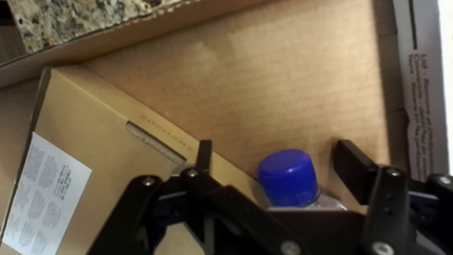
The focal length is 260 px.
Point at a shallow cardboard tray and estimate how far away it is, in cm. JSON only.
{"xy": [269, 88], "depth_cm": 16.5}
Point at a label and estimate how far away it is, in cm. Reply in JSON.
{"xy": [59, 191], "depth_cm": 18.0}
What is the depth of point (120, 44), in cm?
16.8
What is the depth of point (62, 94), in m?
0.158
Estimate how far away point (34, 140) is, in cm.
17.1
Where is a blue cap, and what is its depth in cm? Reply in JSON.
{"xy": [288, 179], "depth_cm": 15.1}
